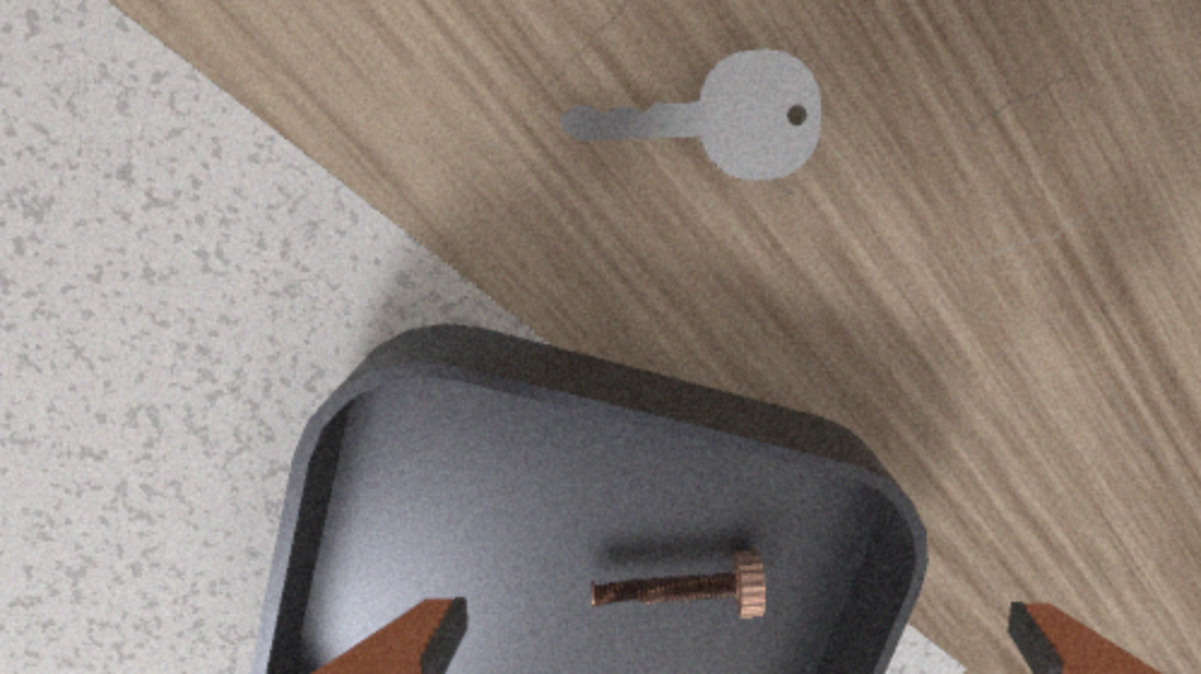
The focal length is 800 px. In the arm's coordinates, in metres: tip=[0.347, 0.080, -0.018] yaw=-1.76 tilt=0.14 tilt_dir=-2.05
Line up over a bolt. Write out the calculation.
Bolt: at (713, 583)
Where the gripper would land: (707, 498)
Error right in the image ≈ 0.000 m
Error up in the image ≈ -0.016 m
Image right, in the arm's axes = (cos(yaw), sin(yaw)) = (cos(-1.76), sin(-1.76)) = (-0.188, -0.982)
Image up, in the arm's axes = (-sin(yaw), cos(yaw)) = (0.982, -0.188)
Move = error right × image right + error up × image up = 0.000 × (-0.188, -0.982) + (-0.016) × (0.982, -0.188) = (-0.016, 0.003) m
Target = tip + move = (0.347, 0.080) + (-0.016, 0.003) = (0.331, 0.083) m
Length of the move = √((-0.016)² + 0.003²) = 0.016 m
Lined up to begin with (within 0.02 m)? 0.016 < 0.02, so yes
